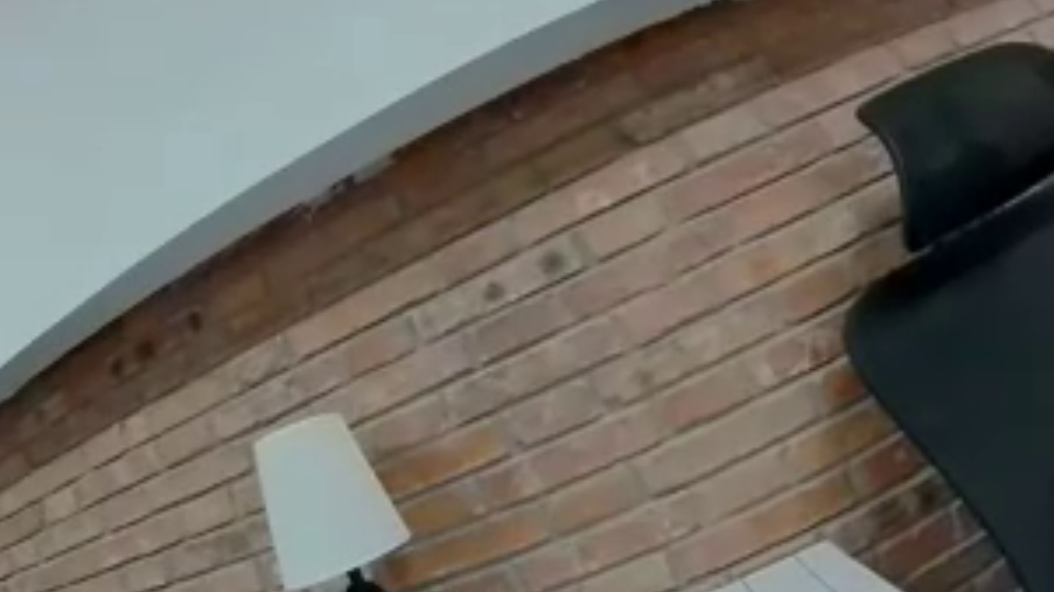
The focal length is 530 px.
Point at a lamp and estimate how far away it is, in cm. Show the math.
Position in the image: (330, 516)
Edges: (272, 525), (388, 498)
Size in the image = sqrt((388 - 272)**2 + (525 - 498)**2) = 119 px
Real size ~ 13.5 cm
Distance from the camera = focal length * real size / size in the image = 530 * 13.5 / 119 = 60.1 cm
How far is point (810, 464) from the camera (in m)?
0.573
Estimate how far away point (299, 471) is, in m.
0.568
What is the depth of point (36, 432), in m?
0.893
